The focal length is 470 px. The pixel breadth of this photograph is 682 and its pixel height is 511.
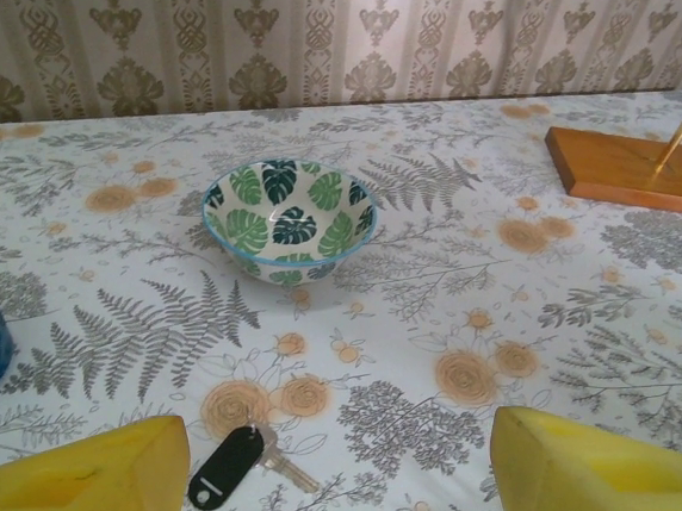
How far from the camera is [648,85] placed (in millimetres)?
731

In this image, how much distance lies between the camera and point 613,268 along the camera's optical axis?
40.0cm

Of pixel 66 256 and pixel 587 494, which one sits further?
pixel 66 256

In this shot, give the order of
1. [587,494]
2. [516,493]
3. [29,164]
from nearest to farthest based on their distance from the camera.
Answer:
[587,494], [516,493], [29,164]

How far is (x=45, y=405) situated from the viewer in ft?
0.855

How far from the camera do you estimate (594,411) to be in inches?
11.57

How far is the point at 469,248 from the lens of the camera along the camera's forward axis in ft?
1.317

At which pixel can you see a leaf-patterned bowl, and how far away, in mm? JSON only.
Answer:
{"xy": [292, 215], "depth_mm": 384}

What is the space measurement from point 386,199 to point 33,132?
370 mm

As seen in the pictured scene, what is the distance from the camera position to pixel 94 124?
1.625ft

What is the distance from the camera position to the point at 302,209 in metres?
0.384

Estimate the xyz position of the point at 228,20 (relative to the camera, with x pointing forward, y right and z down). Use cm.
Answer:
(49.5, -12.0, -25.1)

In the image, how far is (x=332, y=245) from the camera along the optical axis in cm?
36.5

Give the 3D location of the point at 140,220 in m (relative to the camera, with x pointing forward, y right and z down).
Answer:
(0.387, -0.169, -0.029)

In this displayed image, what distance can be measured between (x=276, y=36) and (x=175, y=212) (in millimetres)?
251

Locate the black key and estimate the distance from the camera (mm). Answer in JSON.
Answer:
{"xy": [229, 466], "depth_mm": 242}

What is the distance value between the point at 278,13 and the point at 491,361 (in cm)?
42.1

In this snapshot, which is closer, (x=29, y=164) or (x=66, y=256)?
(x=66, y=256)

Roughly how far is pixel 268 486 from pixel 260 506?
11 millimetres
